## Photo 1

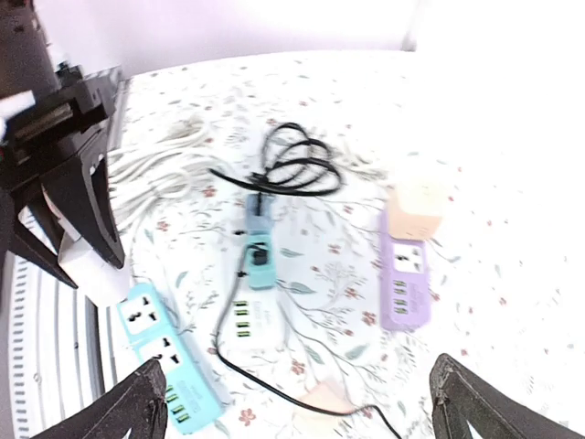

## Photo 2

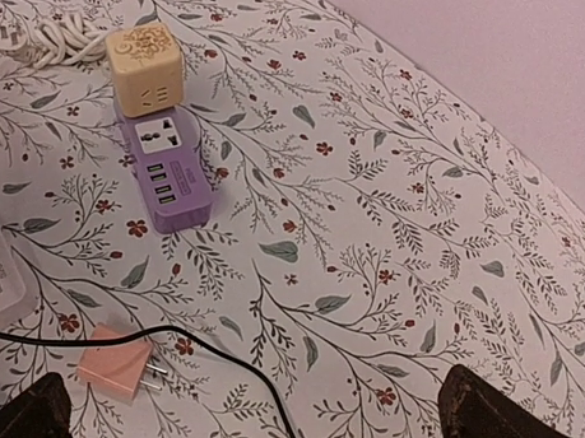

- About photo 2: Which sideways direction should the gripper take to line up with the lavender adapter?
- left
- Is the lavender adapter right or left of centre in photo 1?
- right
